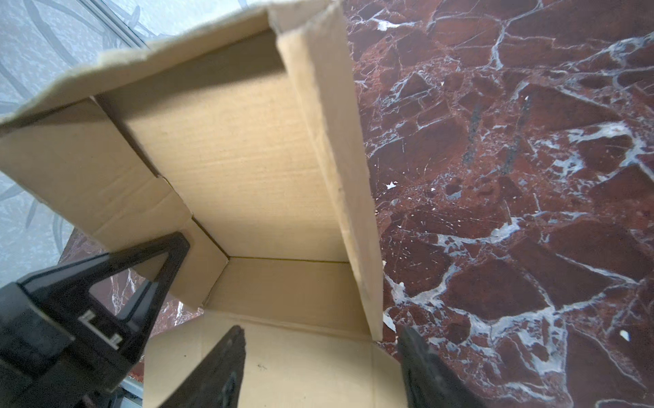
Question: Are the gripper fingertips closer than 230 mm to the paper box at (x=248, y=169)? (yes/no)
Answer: yes

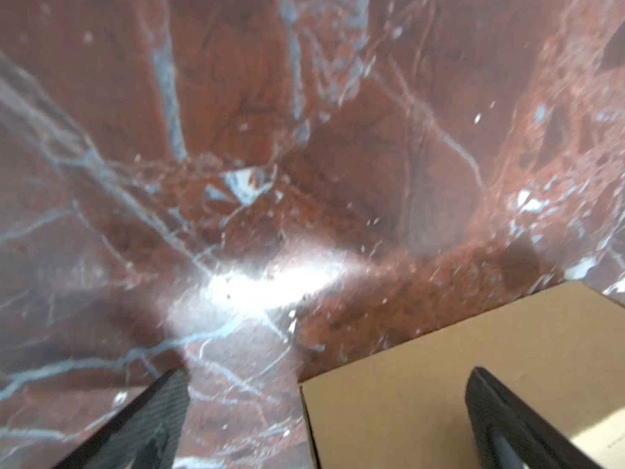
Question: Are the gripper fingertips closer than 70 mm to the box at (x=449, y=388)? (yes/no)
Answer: yes

